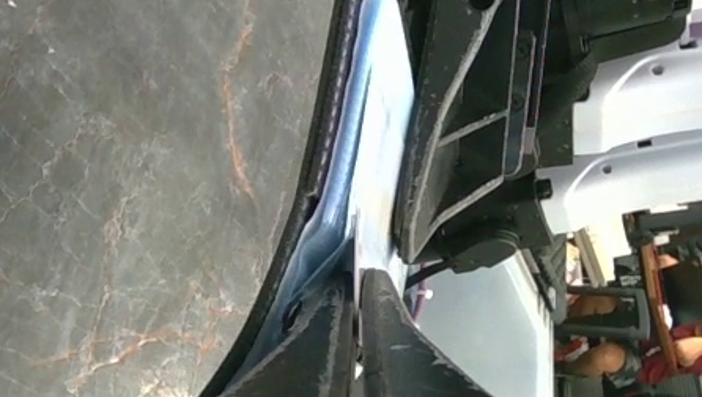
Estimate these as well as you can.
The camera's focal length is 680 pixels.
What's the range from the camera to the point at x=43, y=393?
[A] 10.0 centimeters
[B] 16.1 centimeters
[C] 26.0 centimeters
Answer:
C
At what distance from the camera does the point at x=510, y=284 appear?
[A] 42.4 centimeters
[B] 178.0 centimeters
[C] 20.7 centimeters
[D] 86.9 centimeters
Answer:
D
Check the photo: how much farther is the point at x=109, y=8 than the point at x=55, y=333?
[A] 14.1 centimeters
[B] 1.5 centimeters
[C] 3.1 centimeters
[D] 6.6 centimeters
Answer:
D
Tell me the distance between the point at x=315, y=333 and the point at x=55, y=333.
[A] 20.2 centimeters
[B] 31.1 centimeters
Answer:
A
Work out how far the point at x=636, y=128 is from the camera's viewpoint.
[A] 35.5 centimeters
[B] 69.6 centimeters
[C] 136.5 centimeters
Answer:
A
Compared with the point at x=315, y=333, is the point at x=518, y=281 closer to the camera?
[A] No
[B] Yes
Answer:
A
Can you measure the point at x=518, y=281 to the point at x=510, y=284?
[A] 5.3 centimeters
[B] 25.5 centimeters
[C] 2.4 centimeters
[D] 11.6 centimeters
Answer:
A
